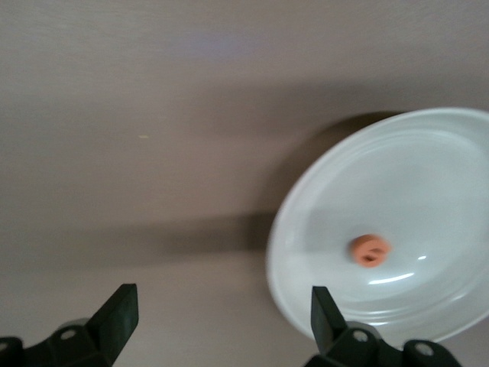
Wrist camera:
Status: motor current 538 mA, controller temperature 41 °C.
<question>For the next grasp on the beige plate @ [429, 175], shift left or shift right? Reply in plain English.</question>
<answer>Confirmed: right.</answer>
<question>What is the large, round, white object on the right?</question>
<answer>It is a white plate or shallow bowl.</answer>
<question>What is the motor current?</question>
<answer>The motor current is 538 mA.</answer>
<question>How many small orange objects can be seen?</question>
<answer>There is one small orange object.</answer>
<question>how far in front of the tool tip is the beige plate @ [429, 175], along the approach
Roughly is fine. Reply in plain English.</question>
<answer>47 mm.</answer>
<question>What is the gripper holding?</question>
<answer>The gripper isn't holding anything.</answer>
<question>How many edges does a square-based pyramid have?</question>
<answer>Eight edges</answer>
